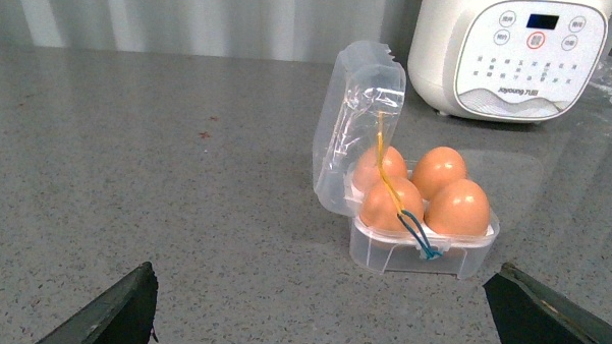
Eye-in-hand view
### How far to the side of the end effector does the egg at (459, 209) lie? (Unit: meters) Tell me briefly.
0.101 m right or so.

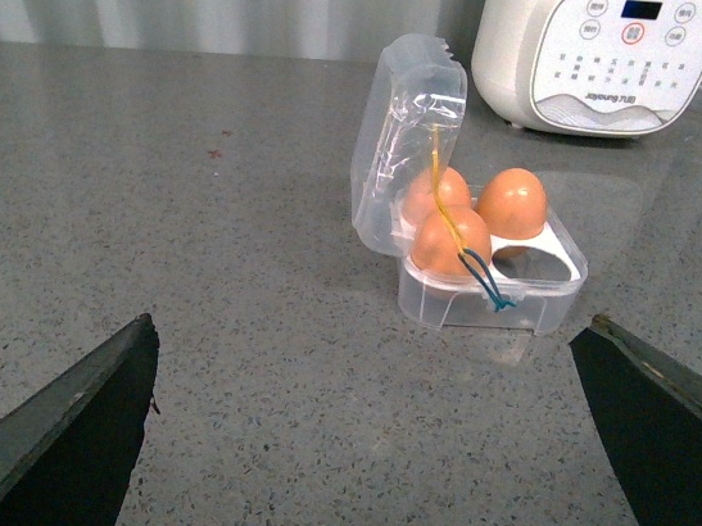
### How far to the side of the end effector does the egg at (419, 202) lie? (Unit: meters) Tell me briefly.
0.038 m right or so.

